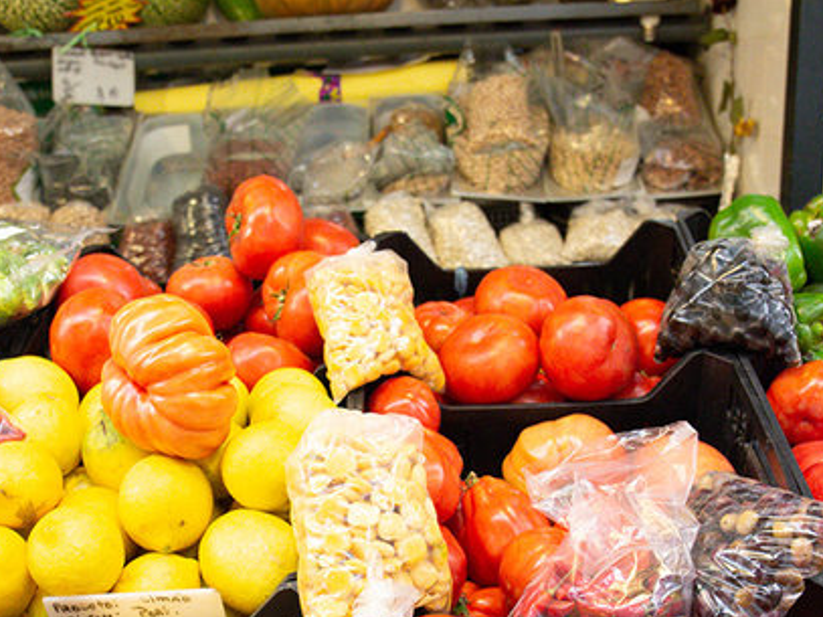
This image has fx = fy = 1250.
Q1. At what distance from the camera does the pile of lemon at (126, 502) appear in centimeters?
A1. It's about 94.9 centimetres away.

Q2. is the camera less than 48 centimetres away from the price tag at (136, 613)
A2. no

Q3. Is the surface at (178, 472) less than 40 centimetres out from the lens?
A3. no

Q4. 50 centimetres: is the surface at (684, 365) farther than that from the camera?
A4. yes

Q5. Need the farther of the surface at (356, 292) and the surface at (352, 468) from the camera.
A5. The surface at (356, 292).

